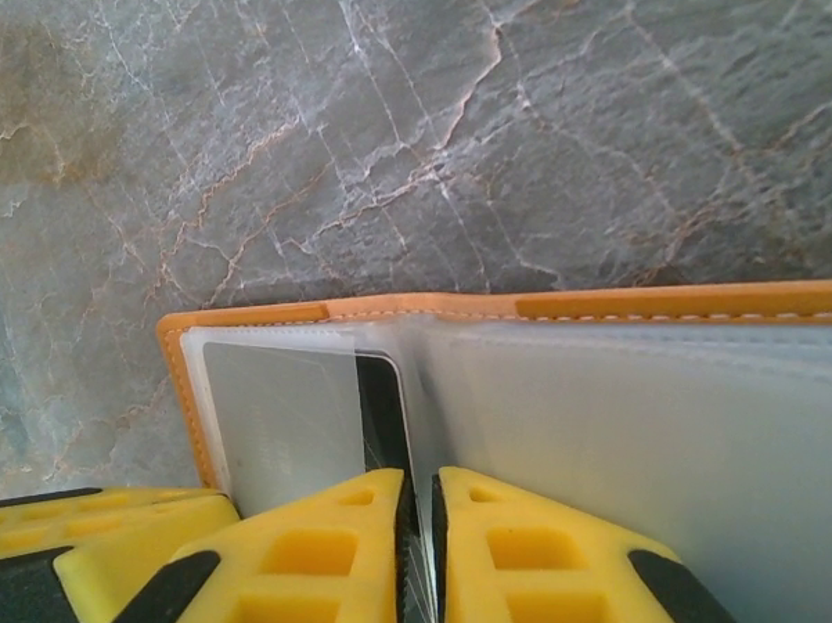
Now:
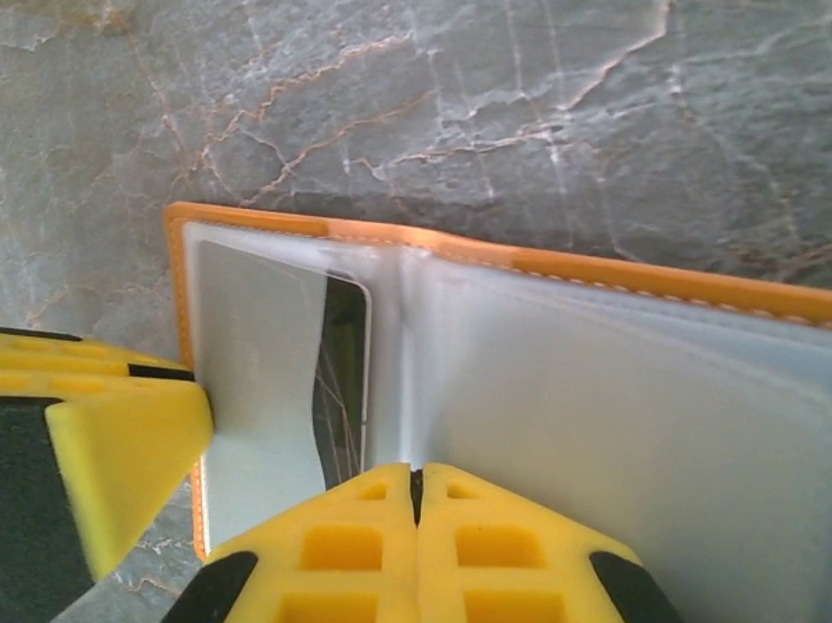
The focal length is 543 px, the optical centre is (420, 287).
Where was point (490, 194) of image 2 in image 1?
[402, 242]
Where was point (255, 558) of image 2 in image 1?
on the gripper
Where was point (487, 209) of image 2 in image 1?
[404, 256]
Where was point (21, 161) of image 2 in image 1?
[21, 316]
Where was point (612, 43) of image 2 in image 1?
[462, 79]
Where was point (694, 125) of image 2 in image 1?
[551, 131]
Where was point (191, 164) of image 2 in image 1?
[155, 281]
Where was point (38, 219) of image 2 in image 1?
[45, 365]
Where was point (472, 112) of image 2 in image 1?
[367, 172]
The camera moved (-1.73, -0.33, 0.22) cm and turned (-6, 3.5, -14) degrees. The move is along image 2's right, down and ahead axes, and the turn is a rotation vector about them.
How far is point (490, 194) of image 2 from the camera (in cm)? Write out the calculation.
In image 1: (402, 242)
Lens distortion: small
With the camera's turn undone = (402, 242) rotated by (6, -3.5, 14) degrees = (387, 177)
Disparity in x = 387 - 490 = -103 px
Pixels from centre = 387 - 420 = -33 px
Depth = (focal length * move right - pixels from centre * move ahead) / disparity = (543 * (-1.73) - (-33) * 0.22) / (-103) = (-939.39 - (-7.26)) / (-103) = -932.13 / (-103) = 9.0 cm
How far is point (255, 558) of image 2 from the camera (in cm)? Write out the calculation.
In image 1: it moves with the camera, so can't triangulate
Estimated depth: about 6.2 cm
